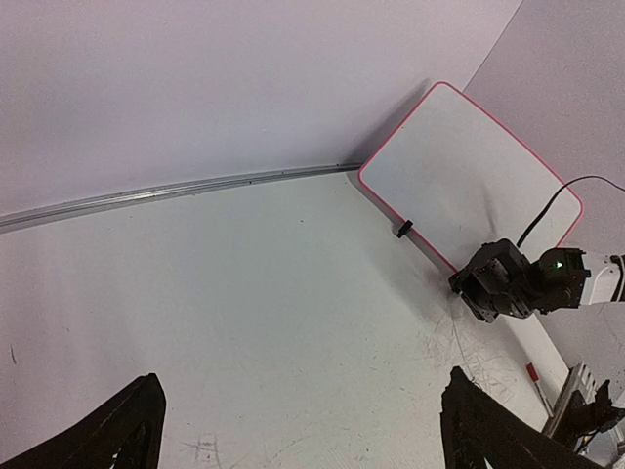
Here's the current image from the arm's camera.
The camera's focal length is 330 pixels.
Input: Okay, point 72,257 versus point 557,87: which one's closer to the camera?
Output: That would be point 72,257.
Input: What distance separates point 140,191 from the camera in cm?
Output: The camera is 50 centimetres from point 140,191.
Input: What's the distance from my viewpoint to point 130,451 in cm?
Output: It's roughly 7 centimetres from the lens.
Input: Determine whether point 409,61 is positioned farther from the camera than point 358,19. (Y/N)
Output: Y
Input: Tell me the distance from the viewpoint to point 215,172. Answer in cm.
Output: It's about 58 centimetres away.
